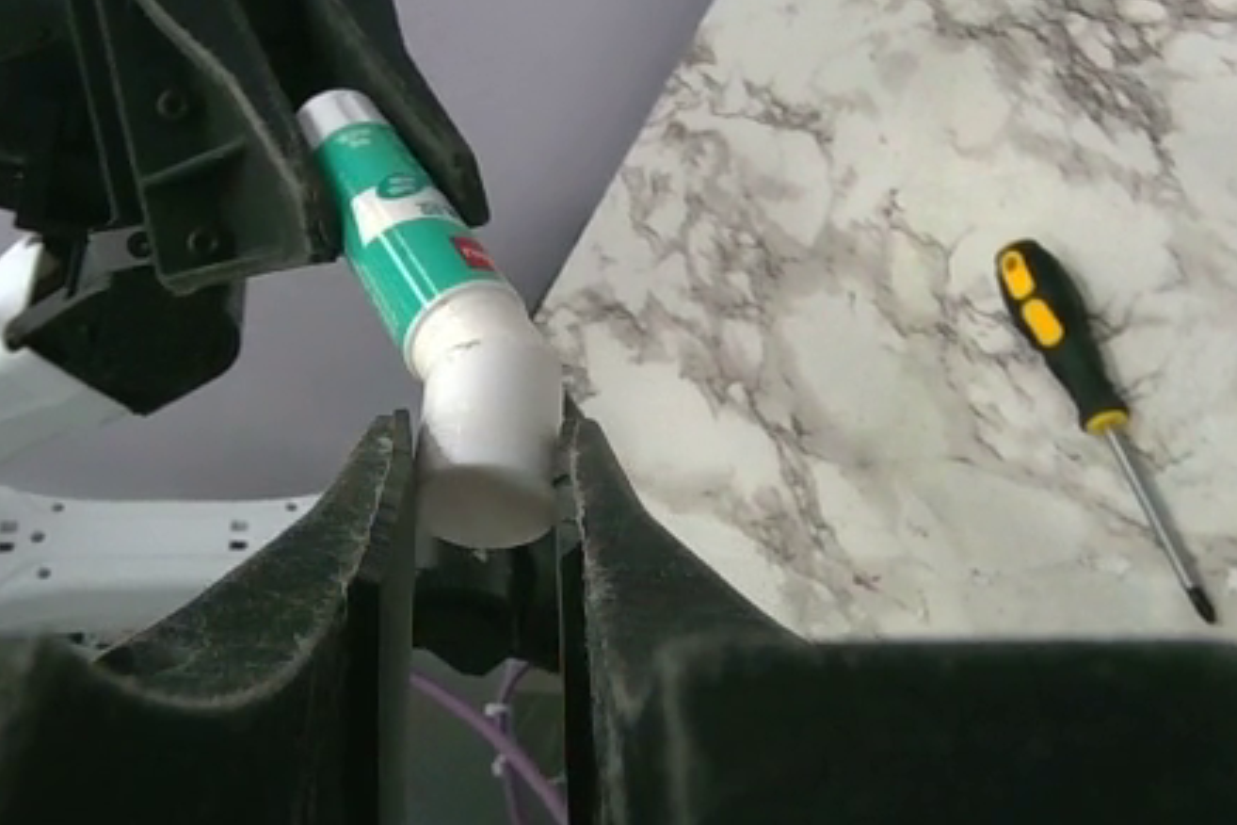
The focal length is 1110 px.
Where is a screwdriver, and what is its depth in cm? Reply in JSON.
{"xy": [1043, 303], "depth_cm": 41.9}
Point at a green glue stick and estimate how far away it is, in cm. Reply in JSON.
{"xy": [461, 329], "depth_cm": 15.3}
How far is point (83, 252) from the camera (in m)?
0.36
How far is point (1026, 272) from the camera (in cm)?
42.8
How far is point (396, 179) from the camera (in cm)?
18.0
